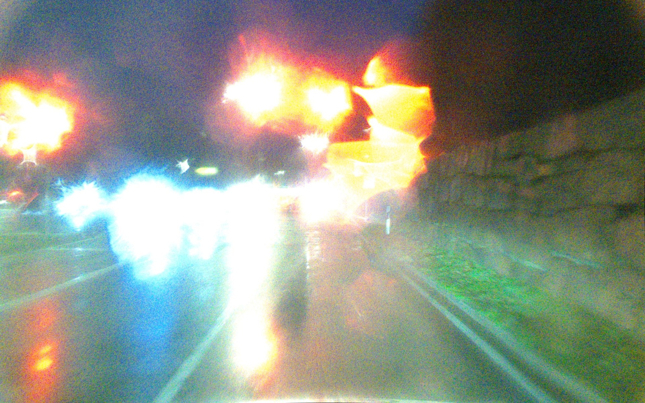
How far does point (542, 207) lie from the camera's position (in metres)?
7.94

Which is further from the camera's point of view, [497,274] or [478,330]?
[497,274]

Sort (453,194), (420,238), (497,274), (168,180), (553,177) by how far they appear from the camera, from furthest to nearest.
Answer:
(168,180), (420,238), (453,194), (497,274), (553,177)

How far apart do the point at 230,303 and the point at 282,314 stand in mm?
936

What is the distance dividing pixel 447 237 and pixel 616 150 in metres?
7.14

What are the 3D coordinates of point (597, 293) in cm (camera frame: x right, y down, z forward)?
(307, 103, 617)

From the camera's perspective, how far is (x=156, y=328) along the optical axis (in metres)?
6.23

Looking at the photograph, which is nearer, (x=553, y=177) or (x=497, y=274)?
(x=553, y=177)

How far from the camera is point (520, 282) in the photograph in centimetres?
812

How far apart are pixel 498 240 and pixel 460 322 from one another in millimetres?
3135

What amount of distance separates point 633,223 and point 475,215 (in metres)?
5.37

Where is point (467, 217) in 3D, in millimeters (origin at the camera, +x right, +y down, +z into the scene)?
(2967, 389, 11542)

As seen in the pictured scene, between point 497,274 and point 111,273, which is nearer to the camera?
point 497,274

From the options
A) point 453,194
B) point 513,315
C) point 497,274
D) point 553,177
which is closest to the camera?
point 513,315

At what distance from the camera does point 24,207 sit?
147ft

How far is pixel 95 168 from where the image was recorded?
132ft

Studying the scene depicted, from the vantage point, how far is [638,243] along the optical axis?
544 centimetres

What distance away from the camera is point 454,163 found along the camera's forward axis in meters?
13.1

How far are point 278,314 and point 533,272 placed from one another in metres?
3.81

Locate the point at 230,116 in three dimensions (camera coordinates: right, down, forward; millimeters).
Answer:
(-6820, -5447, 37920)

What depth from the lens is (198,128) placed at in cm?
3743

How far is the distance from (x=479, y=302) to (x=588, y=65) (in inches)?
380

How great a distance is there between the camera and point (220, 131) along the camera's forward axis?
3781 cm
